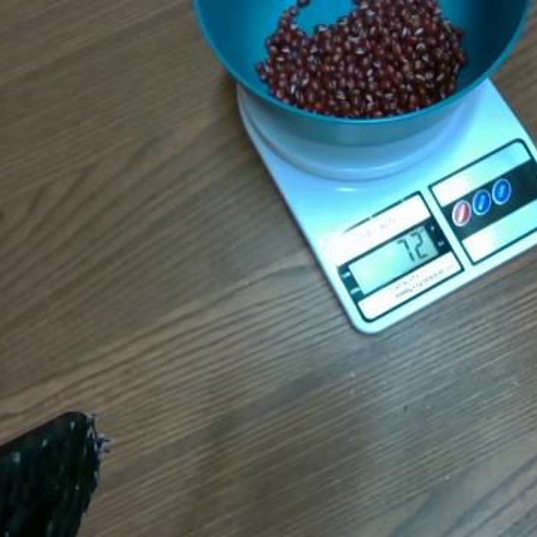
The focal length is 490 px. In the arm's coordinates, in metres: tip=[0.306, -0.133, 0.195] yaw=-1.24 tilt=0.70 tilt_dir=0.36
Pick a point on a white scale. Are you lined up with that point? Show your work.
White scale: at (422, 208)
Where the gripper would land if lowered vertically: (340, 405)
Gap right in the image: about 0.050 m
Gap up in the image: about 0.117 m
Image right, in the arm's axes = (cos(yaw), sin(yaw)) = (cos(-1.24), sin(-1.24)) = (0.325, -0.946)
Image up, in the arm's axes = (-sin(yaw), cos(yaw)) = (0.946, 0.325)
Move = gap right * image right + gap up * image up = 0.050 * (0.325, -0.946) + 0.117 * (0.946, 0.325) = (0.127, -0.009) m
Target = tip + move = (0.306, -0.133) + (0.127, -0.009) = (0.433, -0.142) m
Distance to move = sqrt(0.127^2 + (-0.009)^2) = 0.127 m
Lined up (within 0.02 m)? 0.127 >= 0.02, so no
